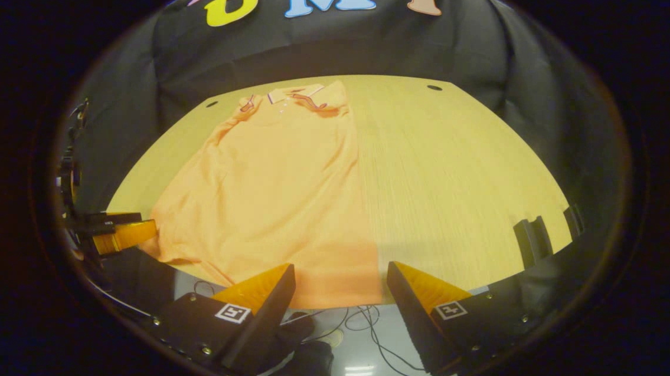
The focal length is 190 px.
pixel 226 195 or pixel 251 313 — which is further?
pixel 226 195

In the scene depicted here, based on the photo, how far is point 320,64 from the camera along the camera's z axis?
23.48 inches

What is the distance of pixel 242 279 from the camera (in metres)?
0.152

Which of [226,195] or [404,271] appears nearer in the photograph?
[404,271]

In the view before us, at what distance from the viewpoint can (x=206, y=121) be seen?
43.2 cm

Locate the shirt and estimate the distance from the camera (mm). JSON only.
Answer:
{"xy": [280, 193], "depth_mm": 228}

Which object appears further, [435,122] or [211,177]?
[435,122]

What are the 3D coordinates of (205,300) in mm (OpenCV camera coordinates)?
(-69, 68, 65)

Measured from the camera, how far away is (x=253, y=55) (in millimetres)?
536

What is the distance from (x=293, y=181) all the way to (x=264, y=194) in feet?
0.134

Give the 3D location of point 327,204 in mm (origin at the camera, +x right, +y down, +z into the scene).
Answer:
(-8, 22, 212)

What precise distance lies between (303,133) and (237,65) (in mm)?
652

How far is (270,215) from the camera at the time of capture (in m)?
0.204

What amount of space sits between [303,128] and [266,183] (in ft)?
0.494

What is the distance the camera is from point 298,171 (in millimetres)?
253

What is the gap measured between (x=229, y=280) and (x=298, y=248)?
0.284ft

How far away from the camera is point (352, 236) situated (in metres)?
0.184

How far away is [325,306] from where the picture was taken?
5.37 inches
